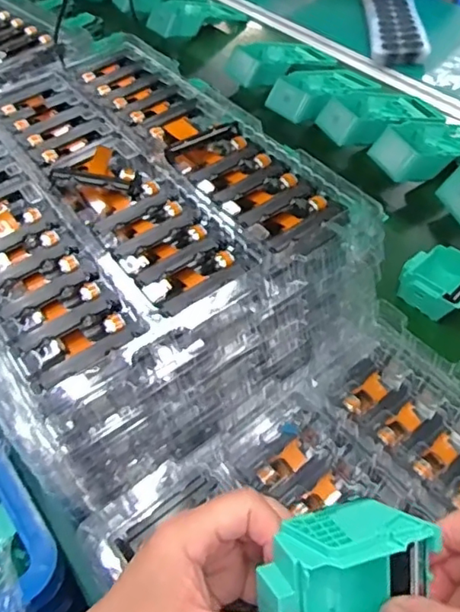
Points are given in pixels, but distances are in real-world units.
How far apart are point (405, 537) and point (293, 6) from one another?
1.196 m

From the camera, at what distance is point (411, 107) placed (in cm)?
84.2

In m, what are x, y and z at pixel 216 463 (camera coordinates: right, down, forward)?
(-0.009, 0.110, 0.398)

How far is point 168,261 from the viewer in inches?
15.08

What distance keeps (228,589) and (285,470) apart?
11.0 centimetres

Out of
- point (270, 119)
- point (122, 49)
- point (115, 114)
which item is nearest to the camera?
point (115, 114)

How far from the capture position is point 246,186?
1.395 ft

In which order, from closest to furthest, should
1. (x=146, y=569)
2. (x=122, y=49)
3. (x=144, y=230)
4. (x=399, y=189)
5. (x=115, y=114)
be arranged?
(x=146, y=569)
(x=144, y=230)
(x=115, y=114)
(x=122, y=49)
(x=399, y=189)

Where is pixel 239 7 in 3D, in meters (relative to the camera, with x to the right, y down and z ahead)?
(0.021, -0.627, 1.152)

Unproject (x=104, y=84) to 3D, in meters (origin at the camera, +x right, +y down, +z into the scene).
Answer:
(-0.122, -0.217, 0.548)

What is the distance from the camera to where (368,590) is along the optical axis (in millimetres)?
289

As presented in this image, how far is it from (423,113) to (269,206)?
0.552 metres

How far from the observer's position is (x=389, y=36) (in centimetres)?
95.8

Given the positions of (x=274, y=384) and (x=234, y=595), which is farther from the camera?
(x=274, y=384)

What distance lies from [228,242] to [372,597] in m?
0.231

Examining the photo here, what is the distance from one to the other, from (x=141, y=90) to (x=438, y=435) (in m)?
0.407

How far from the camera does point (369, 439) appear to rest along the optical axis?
393 mm

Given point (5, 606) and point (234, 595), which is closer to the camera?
point (234, 595)

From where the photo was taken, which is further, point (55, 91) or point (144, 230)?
point (55, 91)

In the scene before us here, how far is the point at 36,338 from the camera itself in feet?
1.156

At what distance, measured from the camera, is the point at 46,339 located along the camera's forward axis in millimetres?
355

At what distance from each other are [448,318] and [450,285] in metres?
0.037

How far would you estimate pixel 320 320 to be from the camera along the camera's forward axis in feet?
1.353
